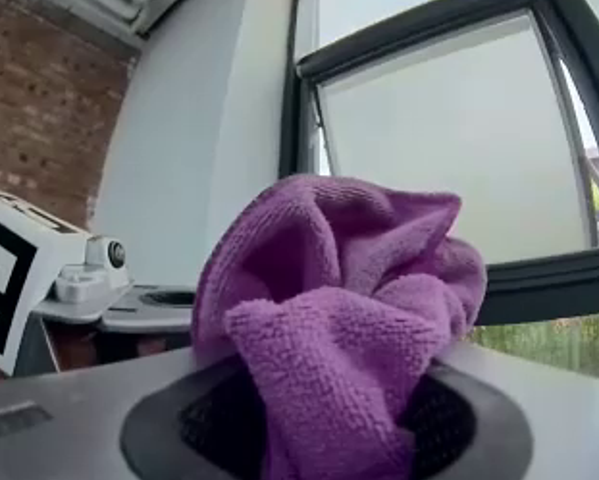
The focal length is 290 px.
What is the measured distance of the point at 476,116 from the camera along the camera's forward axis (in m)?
0.710

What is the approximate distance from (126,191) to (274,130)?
0.681 m

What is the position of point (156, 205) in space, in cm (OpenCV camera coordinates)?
(-45.3, -9.7, 88.9)

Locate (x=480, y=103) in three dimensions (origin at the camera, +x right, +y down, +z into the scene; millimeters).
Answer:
(538, -391, 696)

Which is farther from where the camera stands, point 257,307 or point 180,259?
point 180,259

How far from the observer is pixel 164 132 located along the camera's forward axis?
37.60 inches

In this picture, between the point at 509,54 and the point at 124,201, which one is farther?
the point at 124,201

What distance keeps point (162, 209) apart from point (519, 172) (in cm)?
104.4

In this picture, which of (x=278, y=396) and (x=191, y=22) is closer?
(x=278, y=396)

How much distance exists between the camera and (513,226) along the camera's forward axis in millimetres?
681

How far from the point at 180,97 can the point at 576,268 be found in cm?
123.5

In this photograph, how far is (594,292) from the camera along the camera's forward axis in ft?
1.334

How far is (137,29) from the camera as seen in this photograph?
132.4cm

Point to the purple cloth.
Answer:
(336, 344)

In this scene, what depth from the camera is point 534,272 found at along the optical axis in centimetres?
47.7

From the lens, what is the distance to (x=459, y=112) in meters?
0.739

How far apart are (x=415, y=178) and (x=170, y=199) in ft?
2.443

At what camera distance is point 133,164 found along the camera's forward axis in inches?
43.36
